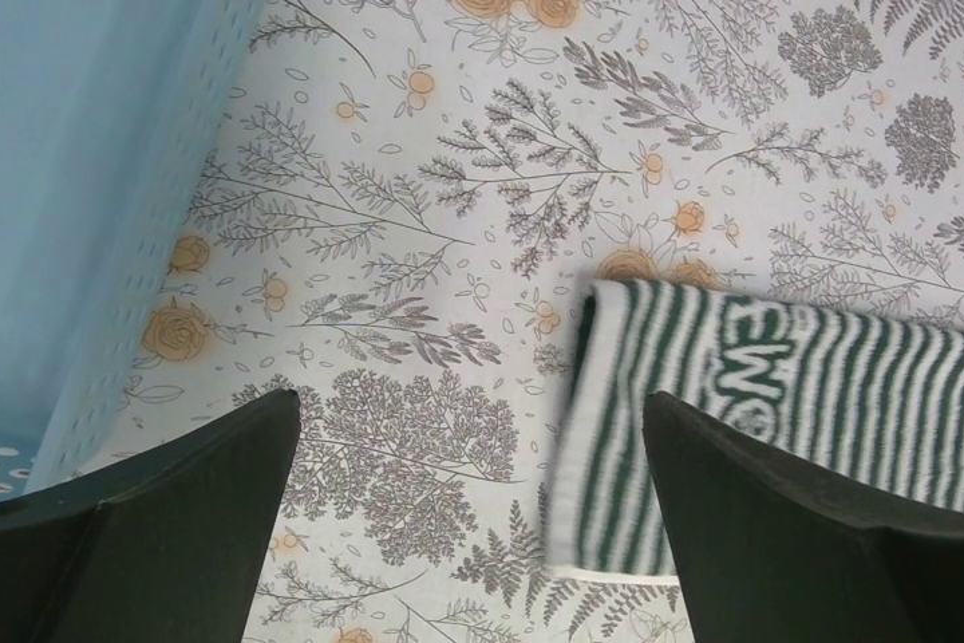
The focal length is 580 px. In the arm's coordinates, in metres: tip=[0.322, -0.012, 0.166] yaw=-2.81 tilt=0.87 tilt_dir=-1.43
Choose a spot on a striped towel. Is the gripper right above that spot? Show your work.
Striped towel: at (901, 401)
Going straight down, the gripper lands at: (409, 355)
Offset right in the picture: about 0.315 m
Offset up in the picture: about -0.033 m
Picture right, in the arm's axes = (cos(yaw), sin(yaw)) = (cos(-2.81), sin(-2.81)) = (-0.946, -0.326)
Picture up, in the arm's axes = (-sin(yaw), cos(yaw)) = (0.326, -0.946)
Move = offset right * picture right + offset up * picture up = 0.315 * (-0.946, -0.326) + (-0.033) * (0.326, -0.946) = (-0.309, -0.071) m
Goal = tip + move = (0.322, -0.012) + (-0.309, -0.071) = (0.013, -0.083) m
Length of the move = sqrt((-0.309)^2 + (-0.071)^2) = 0.317 m
Lined up (within 0.02 m)? 0.317 >= 0.02, so no
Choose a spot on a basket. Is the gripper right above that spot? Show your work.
Basket: at (74, 90)
Going straight down, the gripper lands at: (409, 355)
Offset right in the picture: about -0.157 m
Offset up in the picture: about 0.127 m
Picture right, in the arm's axes = (cos(yaw), sin(yaw)) = (cos(-2.81), sin(-2.81)) = (-0.946, -0.326)
Picture up, in the arm's axes = (-sin(yaw), cos(yaw)) = (0.326, -0.946)
Move = offset right * picture right + offset up * picture up = -0.157 * (-0.946, -0.326) + 0.127 * (0.326, -0.946) = (0.190, -0.069) m
Goal = tip + move = (0.322, -0.012) + (0.190, -0.069) = (0.512, -0.081) m
Length of the move = sqrt(0.190^2 + (-0.069)^2) = 0.202 m
Lined up (within 0.02 m)? 0.202 >= 0.02, so no
